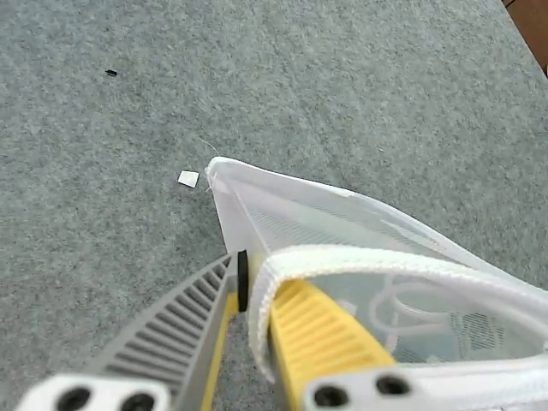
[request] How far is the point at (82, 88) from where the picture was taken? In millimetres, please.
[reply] 314 mm
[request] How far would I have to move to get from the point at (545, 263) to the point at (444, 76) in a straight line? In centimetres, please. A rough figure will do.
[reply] 22 cm
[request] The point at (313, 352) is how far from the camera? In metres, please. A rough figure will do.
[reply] 0.09 m
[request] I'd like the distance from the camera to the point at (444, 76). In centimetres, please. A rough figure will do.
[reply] 42 cm
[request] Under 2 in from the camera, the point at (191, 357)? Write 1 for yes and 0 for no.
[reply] 0
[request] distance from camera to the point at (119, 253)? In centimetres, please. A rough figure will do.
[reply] 29 cm
